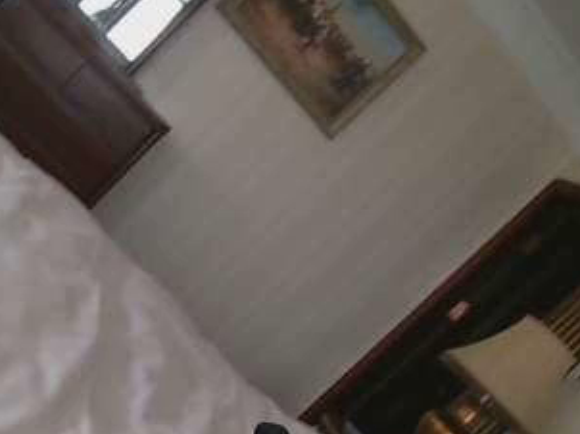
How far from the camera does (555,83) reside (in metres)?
3.865

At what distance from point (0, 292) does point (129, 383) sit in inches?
8.32

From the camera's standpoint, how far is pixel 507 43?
149.10 inches

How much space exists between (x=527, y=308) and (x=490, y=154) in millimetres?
780

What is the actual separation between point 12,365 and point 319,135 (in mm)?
3084

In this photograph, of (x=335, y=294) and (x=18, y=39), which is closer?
(x=18, y=39)

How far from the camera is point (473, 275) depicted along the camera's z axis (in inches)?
150.82

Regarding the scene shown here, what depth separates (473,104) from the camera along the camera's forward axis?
381.0 cm

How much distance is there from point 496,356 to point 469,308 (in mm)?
1269

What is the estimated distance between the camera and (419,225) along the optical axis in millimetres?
3861

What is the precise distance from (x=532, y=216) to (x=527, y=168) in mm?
256

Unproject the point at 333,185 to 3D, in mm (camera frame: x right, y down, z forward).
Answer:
(203, -145, 3726)

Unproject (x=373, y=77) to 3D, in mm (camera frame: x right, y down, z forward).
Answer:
(381, -637, 3665)

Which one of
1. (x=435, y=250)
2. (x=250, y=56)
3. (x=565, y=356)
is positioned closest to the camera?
(x=565, y=356)

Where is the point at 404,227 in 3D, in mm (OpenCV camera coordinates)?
(563, 60, 3847)

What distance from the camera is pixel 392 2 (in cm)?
362.7

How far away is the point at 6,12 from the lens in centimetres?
281.1

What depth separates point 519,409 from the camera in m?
2.495

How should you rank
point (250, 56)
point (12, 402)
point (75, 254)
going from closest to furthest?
point (12, 402) → point (75, 254) → point (250, 56)

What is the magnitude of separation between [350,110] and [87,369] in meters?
2.995

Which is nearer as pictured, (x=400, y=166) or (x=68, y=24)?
(x=68, y=24)

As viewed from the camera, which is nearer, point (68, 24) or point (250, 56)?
point (68, 24)

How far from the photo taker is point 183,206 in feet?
11.734
